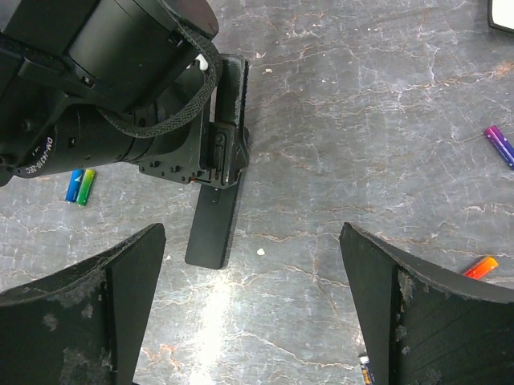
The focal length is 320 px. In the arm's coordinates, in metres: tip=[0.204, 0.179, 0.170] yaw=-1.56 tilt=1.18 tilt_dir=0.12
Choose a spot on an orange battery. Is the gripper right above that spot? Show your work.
Orange battery: at (487, 264)
Where the gripper would land: (293, 257)
Error right in the image ≈ 0.160 m
Error up in the image ≈ -0.011 m
Image right, in the arm's axes = (cos(yaw), sin(yaw)) = (cos(-1.56), sin(-1.56)) = (0.011, -1.000)
Image up, in the arm's axes = (-sin(yaw), cos(yaw)) = (1.000, 0.011)
Move = error right × image right + error up × image up = 0.160 × (0.011, -1.000) + (-0.011) × (1.000, 0.011) = (-0.009, -0.160) m
Target = tip + move = (0.204, 0.179) + (-0.009, -0.160) = (0.195, 0.019) m
Distance to move = √((-0.009)² + (-0.160)²) = 0.160 m
Lined up (within 0.02 m)? 0.160 ≥ 0.02, so no
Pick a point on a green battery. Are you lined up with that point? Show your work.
Green battery: at (86, 186)
Where the gripper would land: (293, 257)
Error right in the image ≈ -0.237 m
Error up in the image ≈ 0.087 m
Image right, in the arm's axes = (cos(yaw), sin(yaw)) = (cos(-1.56), sin(-1.56)) = (0.011, -1.000)
Image up, in the arm's axes = (-sin(yaw), cos(yaw)) = (1.000, 0.011)
Move = error right × image right + error up × image up = -0.237 × (0.011, -1.000) + 0.087 × (1.000, 0.011) = (0.084, 0.238) m
Target = tip + move = (0.204, 0.179) + (0.084, 0.238) = (0.288, 0.417) m
Distance to move = √(0.084² + 0.238²) = 0.252 m
Lined up (within 0.02 m)? 0.252 ≥ 0.02, so no
